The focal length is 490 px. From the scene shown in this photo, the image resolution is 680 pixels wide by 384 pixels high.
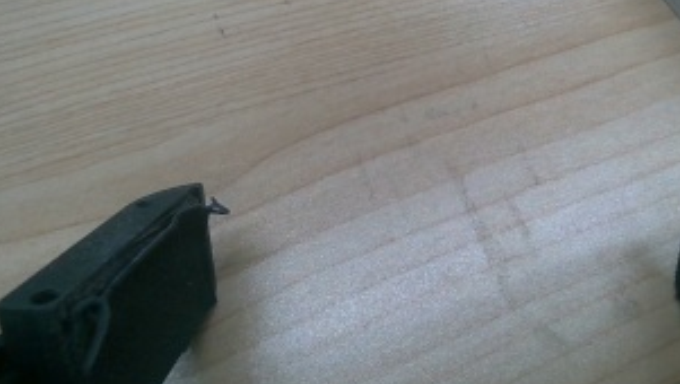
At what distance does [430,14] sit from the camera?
0.414 ft

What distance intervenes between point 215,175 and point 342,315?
0.04 meters

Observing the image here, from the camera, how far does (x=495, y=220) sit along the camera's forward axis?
0.10 metres

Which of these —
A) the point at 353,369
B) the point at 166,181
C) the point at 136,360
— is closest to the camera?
the point at 136,360

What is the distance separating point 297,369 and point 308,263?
2.0 centimetres

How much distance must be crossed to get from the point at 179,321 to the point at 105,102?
69 mm

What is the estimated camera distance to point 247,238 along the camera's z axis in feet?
0.35

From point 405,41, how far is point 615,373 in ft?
0.29

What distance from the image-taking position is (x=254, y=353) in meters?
0.10

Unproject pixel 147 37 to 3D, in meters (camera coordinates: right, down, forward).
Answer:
(-0.050, -0.040, 0.132)

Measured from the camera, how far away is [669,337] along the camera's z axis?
0.09 m

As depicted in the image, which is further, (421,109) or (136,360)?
(421,109)

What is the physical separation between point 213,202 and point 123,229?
3.7cm

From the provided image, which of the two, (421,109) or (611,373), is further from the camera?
(421,109)

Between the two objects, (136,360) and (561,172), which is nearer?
(136,360)

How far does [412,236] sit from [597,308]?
39 millimetres

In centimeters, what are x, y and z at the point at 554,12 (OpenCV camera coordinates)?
(5.7, -4.8, 12.3)

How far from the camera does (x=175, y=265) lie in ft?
0.26

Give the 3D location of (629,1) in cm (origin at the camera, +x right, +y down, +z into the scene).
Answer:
(7.8, -5.1, 12.2)

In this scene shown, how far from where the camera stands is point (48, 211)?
0.11 metres

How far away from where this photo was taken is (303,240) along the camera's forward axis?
0.343 ft

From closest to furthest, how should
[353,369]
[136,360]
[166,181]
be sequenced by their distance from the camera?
[136,360] → [353,369] → [166,181]

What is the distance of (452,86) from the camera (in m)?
0.12
